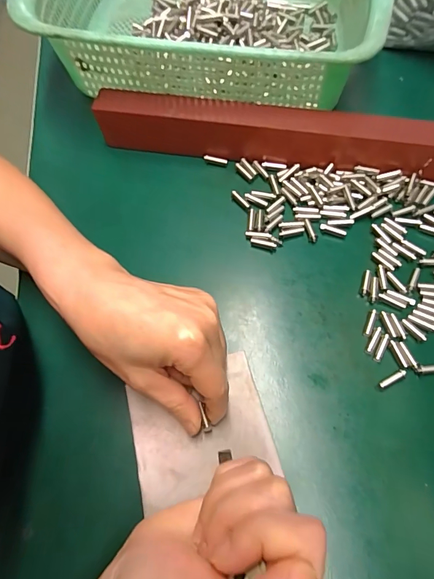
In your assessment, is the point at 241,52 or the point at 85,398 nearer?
the point at 85,398

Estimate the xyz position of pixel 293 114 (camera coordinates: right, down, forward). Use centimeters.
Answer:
(6.6, -13.6, 32.2)

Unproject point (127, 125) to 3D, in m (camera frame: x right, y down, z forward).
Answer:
(-0.072, -0.132, 0.349)

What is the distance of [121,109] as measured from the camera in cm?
34.1

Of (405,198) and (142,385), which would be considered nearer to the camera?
(142,385)

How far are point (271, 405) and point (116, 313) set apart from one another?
0.120m

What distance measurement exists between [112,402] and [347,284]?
0.194m

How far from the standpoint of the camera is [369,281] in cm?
27.8

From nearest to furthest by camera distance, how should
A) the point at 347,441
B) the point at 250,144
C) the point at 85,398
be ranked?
1. the point at 347,441
2. the point at 85,398
3. the point at 250,144

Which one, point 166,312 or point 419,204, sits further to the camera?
point 419,204

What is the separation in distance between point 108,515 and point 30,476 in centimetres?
6.0

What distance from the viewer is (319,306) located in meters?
0.277

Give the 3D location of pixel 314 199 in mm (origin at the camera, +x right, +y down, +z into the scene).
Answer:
(85, -70, 321)

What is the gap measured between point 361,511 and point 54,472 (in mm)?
198

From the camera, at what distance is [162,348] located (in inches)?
7.62

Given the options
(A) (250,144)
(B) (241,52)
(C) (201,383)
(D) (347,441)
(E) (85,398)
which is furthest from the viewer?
(A) (250,144)

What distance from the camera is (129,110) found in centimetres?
34.1

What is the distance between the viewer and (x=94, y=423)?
9.78 inches

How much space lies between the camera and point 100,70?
13.75 inches

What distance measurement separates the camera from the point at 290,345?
26.3 centimetres

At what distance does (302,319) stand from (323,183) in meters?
0.125

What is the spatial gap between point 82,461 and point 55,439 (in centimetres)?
2.5

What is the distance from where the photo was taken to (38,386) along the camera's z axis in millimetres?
270
